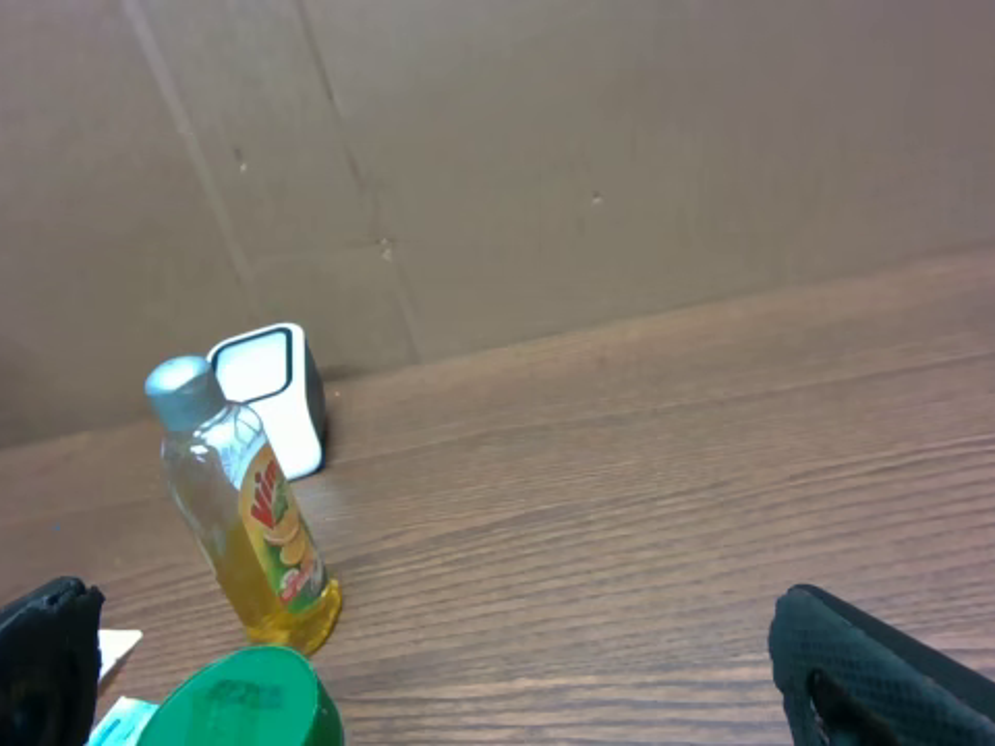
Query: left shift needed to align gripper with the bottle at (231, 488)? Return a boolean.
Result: true
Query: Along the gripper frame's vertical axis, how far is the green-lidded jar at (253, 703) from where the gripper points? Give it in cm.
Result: 12.6 cm down
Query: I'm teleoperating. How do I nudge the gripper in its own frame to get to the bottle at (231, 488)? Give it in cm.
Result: 10.5 cm to the left; 11.0 cm down; 19.1 cm forward
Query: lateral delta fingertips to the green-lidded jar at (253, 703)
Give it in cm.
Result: 6.8 cm to the left
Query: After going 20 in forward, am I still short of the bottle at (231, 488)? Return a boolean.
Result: false
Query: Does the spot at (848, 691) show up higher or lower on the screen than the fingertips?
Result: lower
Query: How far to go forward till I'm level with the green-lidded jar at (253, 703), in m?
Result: 0.087 m
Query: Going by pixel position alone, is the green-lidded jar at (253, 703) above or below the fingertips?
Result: below
